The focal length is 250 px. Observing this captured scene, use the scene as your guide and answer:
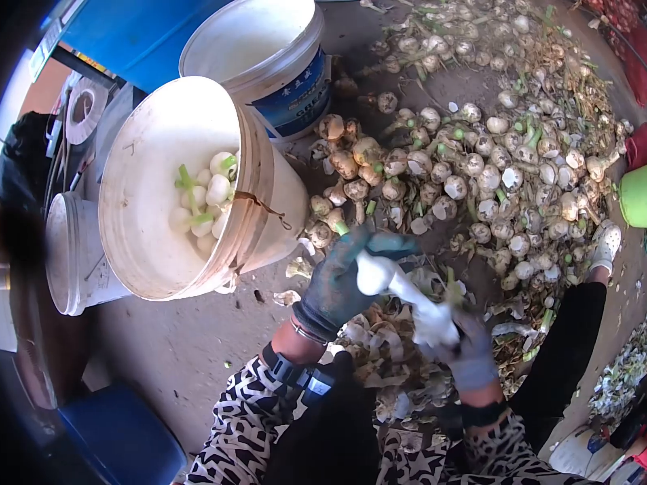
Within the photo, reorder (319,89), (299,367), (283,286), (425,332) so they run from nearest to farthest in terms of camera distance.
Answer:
(425,332) → (299,367) → (319,89) → (283,286)

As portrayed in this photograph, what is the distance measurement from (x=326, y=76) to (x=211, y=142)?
27.7 centimetres

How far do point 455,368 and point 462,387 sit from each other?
4.1cm

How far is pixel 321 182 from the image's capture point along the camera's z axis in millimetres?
564

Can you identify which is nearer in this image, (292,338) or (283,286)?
(292,338)

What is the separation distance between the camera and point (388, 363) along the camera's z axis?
1.512ft

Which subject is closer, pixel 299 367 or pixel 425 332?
pixel 425 332

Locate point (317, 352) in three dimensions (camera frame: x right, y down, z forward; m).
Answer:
(-0.011, 0.143, 0.304)

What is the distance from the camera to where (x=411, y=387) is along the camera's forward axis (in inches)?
18.86

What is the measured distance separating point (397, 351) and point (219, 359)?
51.2 centimetres

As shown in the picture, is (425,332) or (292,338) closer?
(425,332)

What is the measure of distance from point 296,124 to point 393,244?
395 millimetres

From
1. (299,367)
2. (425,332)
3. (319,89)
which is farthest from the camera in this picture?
(319,89)

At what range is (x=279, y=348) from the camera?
289mm

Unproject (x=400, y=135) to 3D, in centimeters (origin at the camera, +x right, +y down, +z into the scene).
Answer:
(18.2, -26.0, 54.4)

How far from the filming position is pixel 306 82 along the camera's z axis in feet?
1.31

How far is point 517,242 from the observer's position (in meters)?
0.42

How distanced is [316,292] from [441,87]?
24.69 inches

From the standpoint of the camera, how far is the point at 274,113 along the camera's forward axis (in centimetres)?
43.8

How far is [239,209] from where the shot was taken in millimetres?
238

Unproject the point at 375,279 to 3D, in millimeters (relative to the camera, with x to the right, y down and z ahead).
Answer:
(58, 42, 275)

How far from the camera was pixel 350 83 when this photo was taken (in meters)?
0.52

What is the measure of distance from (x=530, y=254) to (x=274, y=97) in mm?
631
